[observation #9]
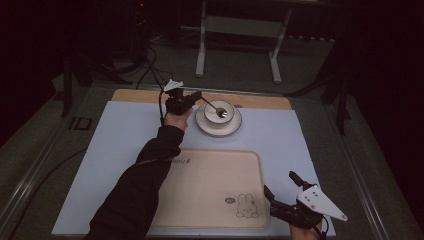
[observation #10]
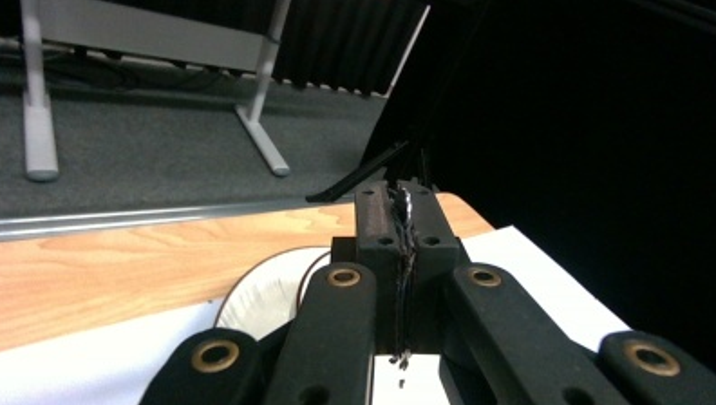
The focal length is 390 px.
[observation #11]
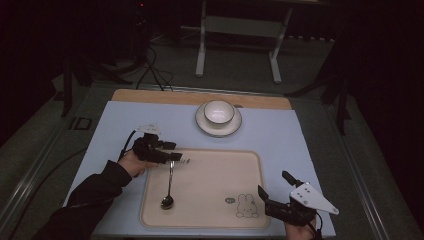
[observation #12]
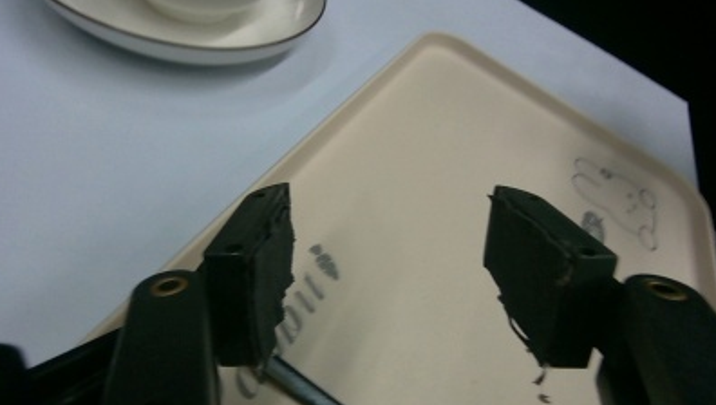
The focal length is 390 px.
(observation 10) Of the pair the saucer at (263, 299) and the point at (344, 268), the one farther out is the saucer at (263, 299).
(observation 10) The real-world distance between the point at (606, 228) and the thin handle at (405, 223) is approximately one hundred seven centimetres.
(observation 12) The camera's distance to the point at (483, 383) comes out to eighteen centimetres.
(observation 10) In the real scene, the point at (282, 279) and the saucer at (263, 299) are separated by two centimetres, point to point.
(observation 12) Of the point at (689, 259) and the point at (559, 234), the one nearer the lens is the point at (559, 234).
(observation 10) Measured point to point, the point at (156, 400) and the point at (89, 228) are one hundred eighteen centimetres apart.
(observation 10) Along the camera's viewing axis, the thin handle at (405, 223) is nine centimetres out.
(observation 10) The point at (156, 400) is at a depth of five centimetres.
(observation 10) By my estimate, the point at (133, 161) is one hundred twenty-nine centimetres from the camera.
